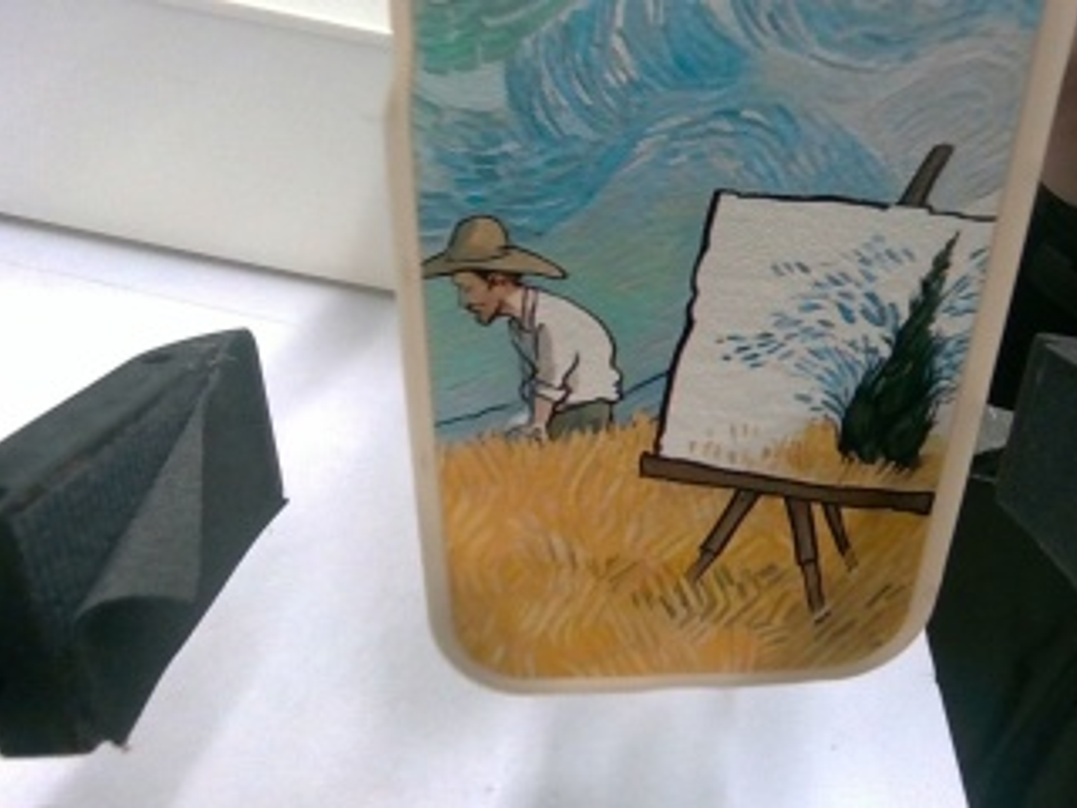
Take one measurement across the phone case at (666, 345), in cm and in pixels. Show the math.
True size ≈ 7.4 cm
Opposite edges: (405, 345), (994, 345)
Size in pixels = 994 - 405 = 589 px
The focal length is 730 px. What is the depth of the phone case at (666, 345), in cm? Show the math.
Depth = focal length × true size / size in pixels = 730 × 7.4 / 589 = 9.2 cm
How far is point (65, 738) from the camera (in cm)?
5.9
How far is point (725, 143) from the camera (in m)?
0.083
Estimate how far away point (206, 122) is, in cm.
24.0
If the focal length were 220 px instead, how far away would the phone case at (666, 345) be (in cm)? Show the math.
Depth = focal length × true size / size in pixels = 220 × 7.4 / 589 = 2.8 cm
